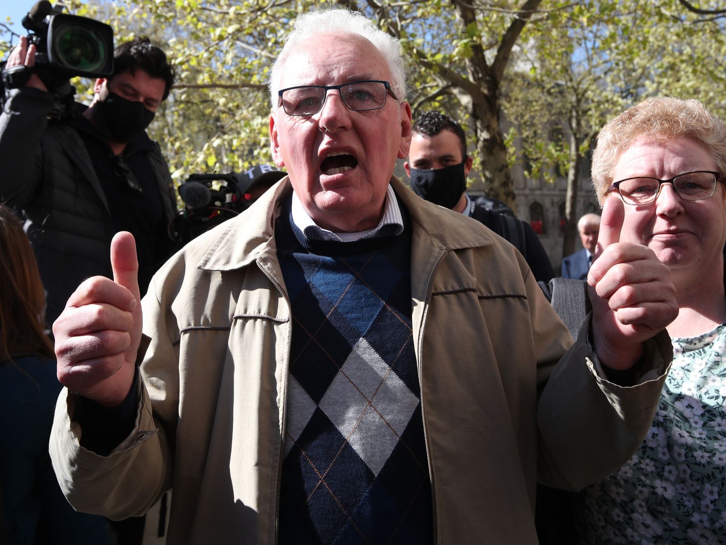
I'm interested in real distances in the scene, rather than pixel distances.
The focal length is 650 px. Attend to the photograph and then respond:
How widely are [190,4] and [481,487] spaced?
702cm

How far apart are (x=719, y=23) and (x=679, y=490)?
14561mm

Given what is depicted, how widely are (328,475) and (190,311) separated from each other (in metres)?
0.55

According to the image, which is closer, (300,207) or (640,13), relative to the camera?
(300,207)

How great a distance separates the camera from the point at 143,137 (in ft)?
12.0

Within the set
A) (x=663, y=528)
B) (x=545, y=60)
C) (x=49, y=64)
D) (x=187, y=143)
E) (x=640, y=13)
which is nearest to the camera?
(x=663, y=528)

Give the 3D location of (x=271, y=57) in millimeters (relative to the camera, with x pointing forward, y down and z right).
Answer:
(8050, -2665, -1136)

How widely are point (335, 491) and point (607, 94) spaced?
16.7 metres

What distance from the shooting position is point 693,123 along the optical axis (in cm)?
199

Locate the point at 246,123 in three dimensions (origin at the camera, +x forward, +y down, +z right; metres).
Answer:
(9.01, -2.07, -1.63)

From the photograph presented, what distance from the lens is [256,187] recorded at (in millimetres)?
3628

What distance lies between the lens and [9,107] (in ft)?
9.09

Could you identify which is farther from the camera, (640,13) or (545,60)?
(545,60)

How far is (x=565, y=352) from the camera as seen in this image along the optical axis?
5.85 ft

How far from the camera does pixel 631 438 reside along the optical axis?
1509 mm

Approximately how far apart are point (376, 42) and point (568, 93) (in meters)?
17.8

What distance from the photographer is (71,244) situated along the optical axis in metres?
3.01

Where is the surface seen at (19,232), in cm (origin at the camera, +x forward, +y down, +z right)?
(221, -14, -117)

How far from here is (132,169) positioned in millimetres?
3547

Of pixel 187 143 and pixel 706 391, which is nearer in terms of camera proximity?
pixel 706 391

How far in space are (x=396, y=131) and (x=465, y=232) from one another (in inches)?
15.2

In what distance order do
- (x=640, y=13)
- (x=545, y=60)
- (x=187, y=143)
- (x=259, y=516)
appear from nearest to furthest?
(x=259, y=516), (x=187, y=143), (x=640, y=13), (x=545, y=60)

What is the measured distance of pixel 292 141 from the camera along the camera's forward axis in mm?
1889
